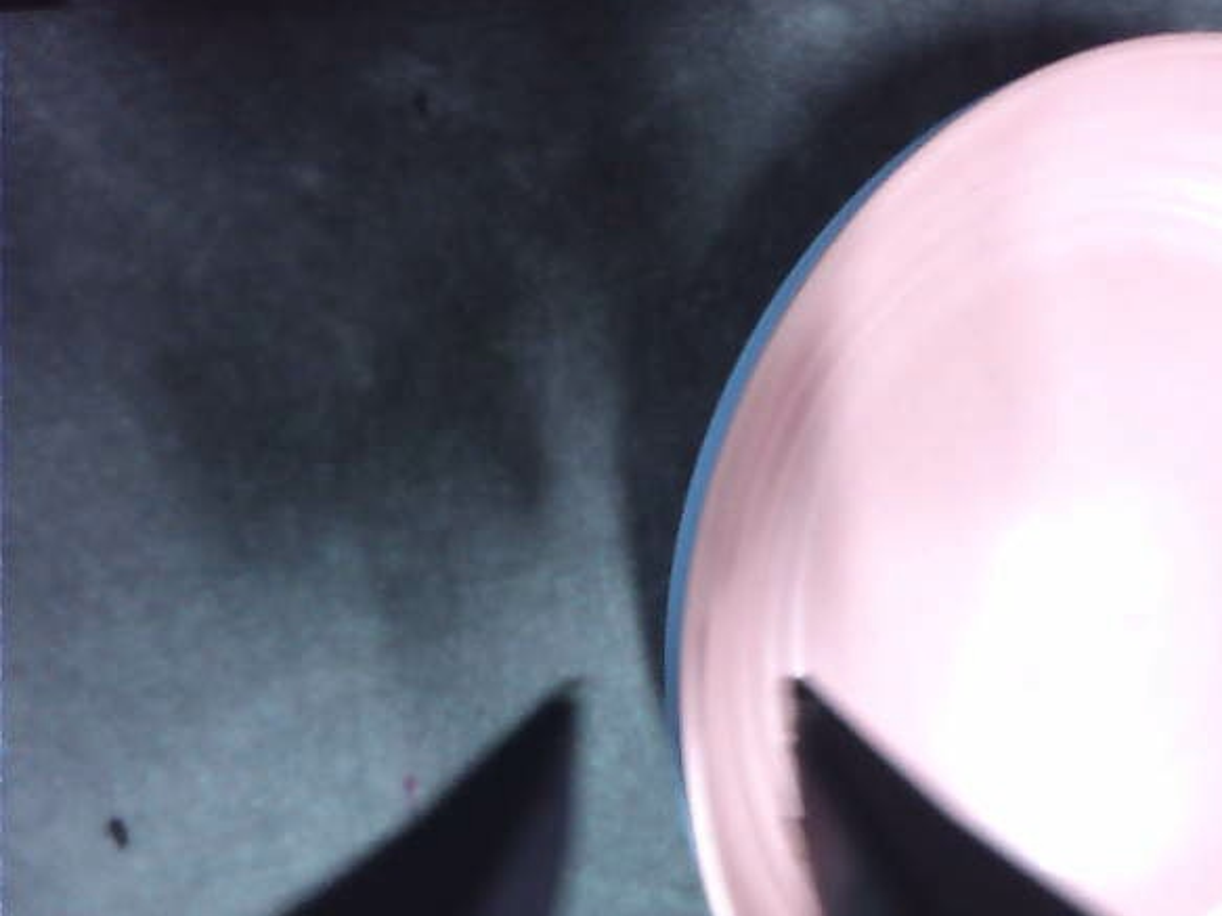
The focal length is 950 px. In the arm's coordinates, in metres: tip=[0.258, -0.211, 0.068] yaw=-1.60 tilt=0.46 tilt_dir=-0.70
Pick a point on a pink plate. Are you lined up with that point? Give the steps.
Pink plate: at (1017, 495)
Spot straight below the gripper: (619, 652)
Offset right in the picture ≈ 0.075 m
Offset up in the picture ≈ 0.026 m
Picture right, in the arm's axes = (cos(yaw), sin(yaw)) = (cos(-1.60), sin(-1.60)) = (-0.029, -1.000)
Picture up, in the arm's axes = (-sin(yaw), cos(yaw)) = (1.000, -0.029)
Move = offset right · picture right + offset up · picture up = 0.075 · (-0.029, -1.000) + 0.026 · (1.000, -0.029) = (0.024, -0.076) m
Target = tip + move = (0.258, -0.211) + (0.024, -0.076) = (0.282, -0.287) m
Length of the move = √(0.024² + (-0.076)²) = 0.080 m
Lined up (within 0.02 m)? 0.080 ≥ 0.02, so no
